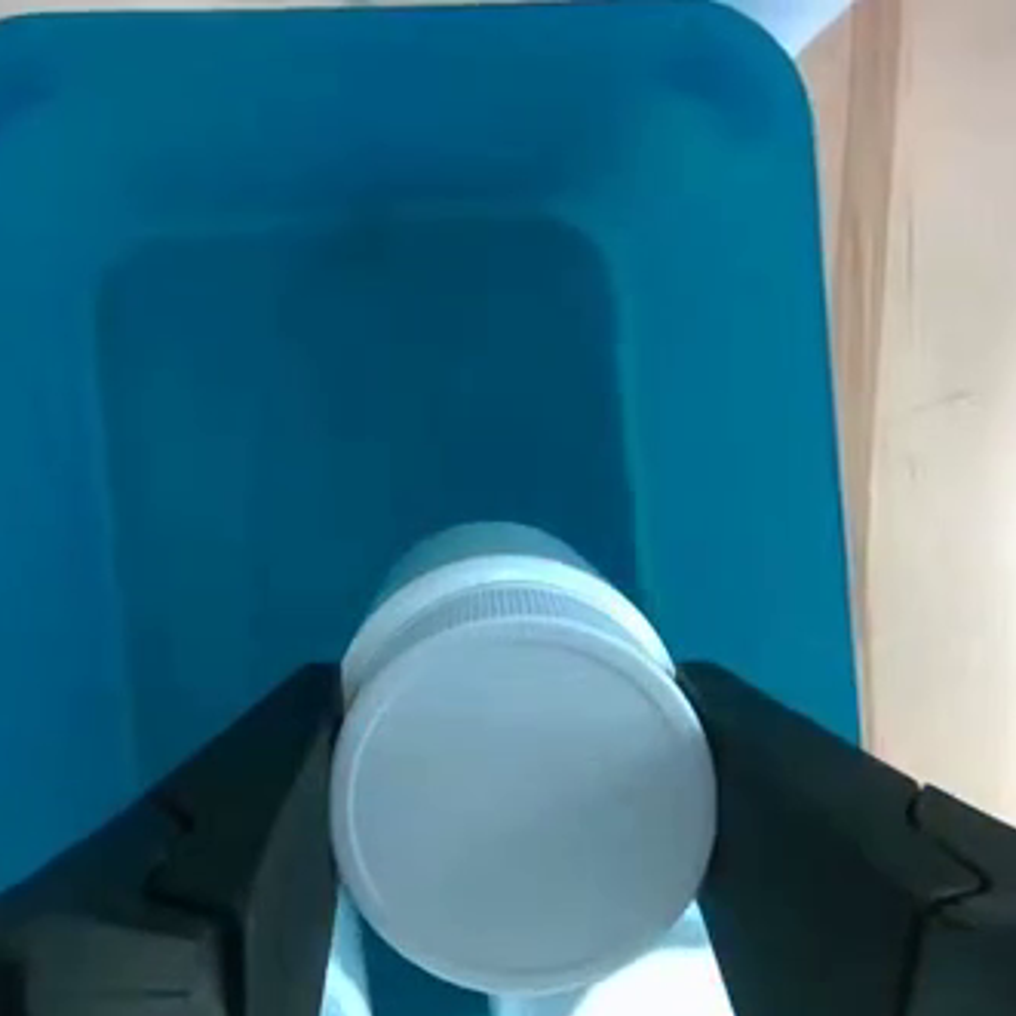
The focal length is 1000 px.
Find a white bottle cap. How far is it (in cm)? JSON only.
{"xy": [523, 756], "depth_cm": 8.9}
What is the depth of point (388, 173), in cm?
19.3
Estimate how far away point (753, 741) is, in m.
0.084
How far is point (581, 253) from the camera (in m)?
0.209
